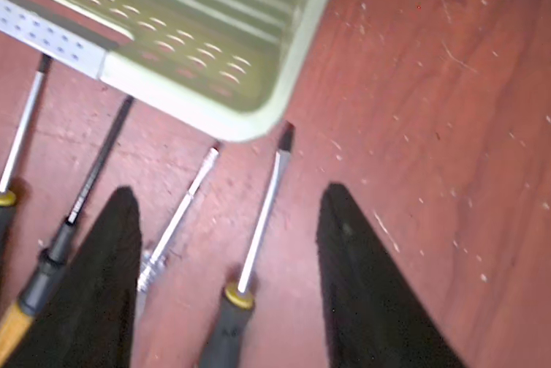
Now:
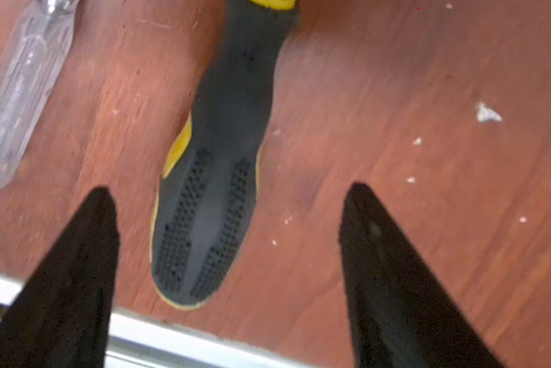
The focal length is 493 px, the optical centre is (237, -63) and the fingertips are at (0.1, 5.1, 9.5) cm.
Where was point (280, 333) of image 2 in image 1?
out of view
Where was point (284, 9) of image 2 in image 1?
[247, 308]
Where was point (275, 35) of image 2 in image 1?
[243, 322]
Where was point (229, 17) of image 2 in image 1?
[221, 311]
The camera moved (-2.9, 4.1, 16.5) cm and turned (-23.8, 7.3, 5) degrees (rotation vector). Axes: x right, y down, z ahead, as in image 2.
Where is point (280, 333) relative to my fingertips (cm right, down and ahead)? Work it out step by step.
Match in image 1: out of view, so can't triangulate
Depth by eye ≈ 16.2 cm
Right of the camera ≈ 1.4 cm
Down from the camera ≈ 12.2 cm
Offset = (right, down, depth) - fingertips = (1.4, 12.2, 16.2) - (0.1, 5.1, 9.5) = (1.3, 7.1, 6.7) cm
Between the fingers? no
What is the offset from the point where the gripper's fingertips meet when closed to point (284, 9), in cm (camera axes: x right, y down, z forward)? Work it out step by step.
Match in image 1: (247, 308)
Lens distortion: small
With the camera's turn undone = (247, 308) rotated by (23.8, -7.3, -5) degrees = (206, 53)
Shift in x = 206 - 284 = -78 px
Pixels from centre = 206 - 237 = -31 px
Depth = (focal length * move right - pixels from centre * move ahead) / shift = (493 * (-2.9) - (-31) * 16.5) / (-78) = (-1429.7 - (-511.5)) / (-78) = -918.2 / (-78) = 11.8 cm
Right of the camera = (x - centre x) * depth / focal length = (284 - 237) * 11.8 / 493 = 1.1 cm
Down from the camera = (y - centre y) * depth / focal length = (9 - (-63)) * 11.8 / 493 = 1.7 cm
Offset = (right, down, depth) - fingertips = (1.1, 1.7, 11.8) - (0.1, 5.1, 9.5) = (1.0, -3.4, 2.3) cm
Between the fingers? no
